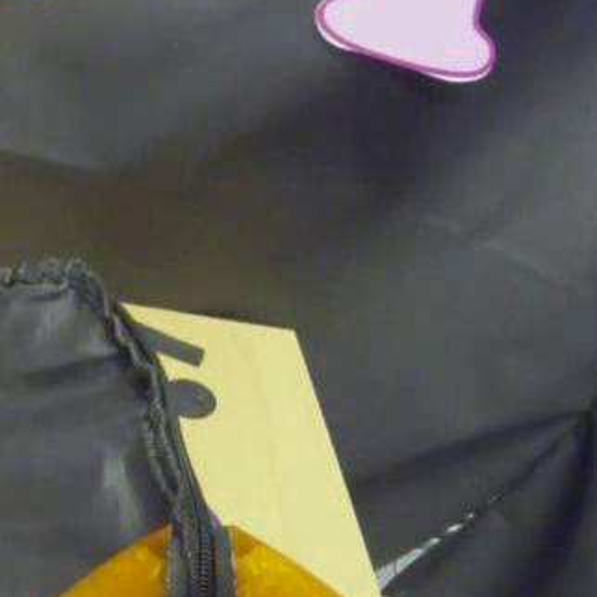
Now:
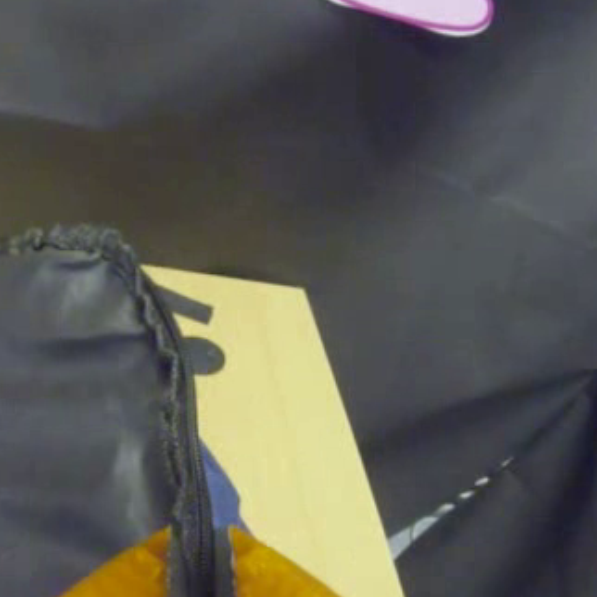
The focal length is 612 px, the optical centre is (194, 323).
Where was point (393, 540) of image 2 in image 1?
[380, 572]
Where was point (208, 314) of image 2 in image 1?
[199, 356]
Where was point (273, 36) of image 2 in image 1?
[272, 77]
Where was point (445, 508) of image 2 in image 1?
[433, 542]
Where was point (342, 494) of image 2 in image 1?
[329, 529]
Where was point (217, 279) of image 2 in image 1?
[209, 321]
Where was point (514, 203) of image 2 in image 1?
[507, 247]
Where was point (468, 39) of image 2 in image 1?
[467, 85]
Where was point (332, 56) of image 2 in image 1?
[331, 99]
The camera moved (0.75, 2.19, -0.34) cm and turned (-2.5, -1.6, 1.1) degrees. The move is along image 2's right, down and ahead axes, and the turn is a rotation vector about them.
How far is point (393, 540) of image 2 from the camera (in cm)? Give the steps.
Same point in image 1: (380, 572)
Lens distortion: too large to triangulate
Depth ≈ 102.5 cm
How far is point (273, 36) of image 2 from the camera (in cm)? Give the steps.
Same point in image 1: (272, 77)
Lens distortion: too large to triangulate
Depth ≈ 50.0 cm
